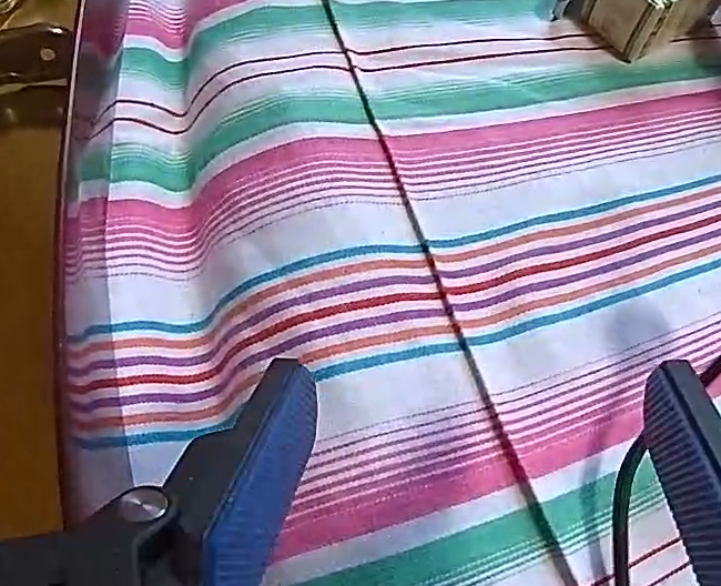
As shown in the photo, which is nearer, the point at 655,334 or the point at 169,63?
the point at 655,334

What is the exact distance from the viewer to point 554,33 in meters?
0.241

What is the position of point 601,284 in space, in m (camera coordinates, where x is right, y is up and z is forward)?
(0.071, 0.001, 0.194)

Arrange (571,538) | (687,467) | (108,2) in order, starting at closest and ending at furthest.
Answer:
(687,467)
(571,538)
(108,2)

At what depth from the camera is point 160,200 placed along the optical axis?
7.83 inches

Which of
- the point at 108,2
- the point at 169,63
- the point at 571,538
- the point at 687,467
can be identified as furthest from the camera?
the point at 169,63

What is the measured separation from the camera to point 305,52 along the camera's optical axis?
217mm

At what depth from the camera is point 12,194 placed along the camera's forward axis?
195mm

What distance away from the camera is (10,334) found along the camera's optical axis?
0.179 meters

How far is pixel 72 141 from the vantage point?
14.0 centimetres

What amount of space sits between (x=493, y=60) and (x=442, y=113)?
0.035 meters

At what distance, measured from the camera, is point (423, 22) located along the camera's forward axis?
0.763 ft

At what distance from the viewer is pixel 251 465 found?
0.095 m

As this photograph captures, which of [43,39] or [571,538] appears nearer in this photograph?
[571,538]

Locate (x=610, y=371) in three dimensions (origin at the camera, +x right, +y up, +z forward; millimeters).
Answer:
(69, -23, 182)

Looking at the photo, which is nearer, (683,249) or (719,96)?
(683,249)

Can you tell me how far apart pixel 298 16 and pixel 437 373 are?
13.4 cm

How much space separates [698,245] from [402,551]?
137mm

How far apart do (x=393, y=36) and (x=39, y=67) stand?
0.401 feet

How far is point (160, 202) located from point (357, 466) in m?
0.097

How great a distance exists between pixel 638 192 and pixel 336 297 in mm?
109

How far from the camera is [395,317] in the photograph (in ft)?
0.586

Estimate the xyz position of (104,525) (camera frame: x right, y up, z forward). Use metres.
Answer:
(-0.033, -0.030, 0.080)
